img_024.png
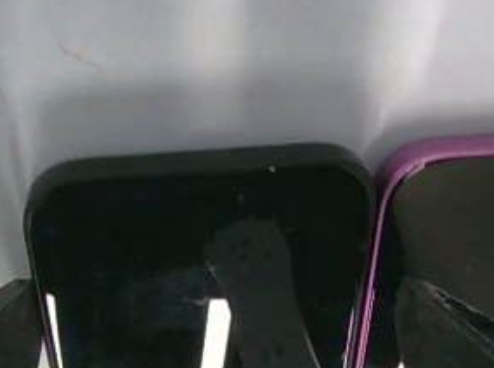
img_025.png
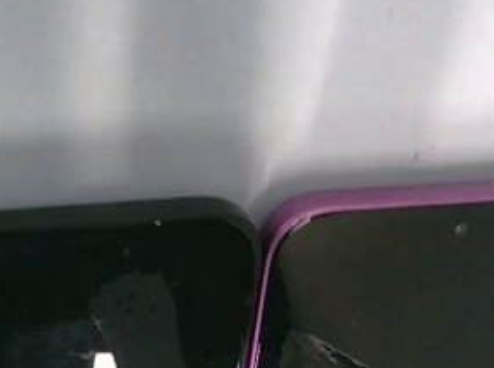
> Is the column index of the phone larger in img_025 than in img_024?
no
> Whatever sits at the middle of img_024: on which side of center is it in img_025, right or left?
left
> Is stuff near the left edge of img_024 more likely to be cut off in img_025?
yes
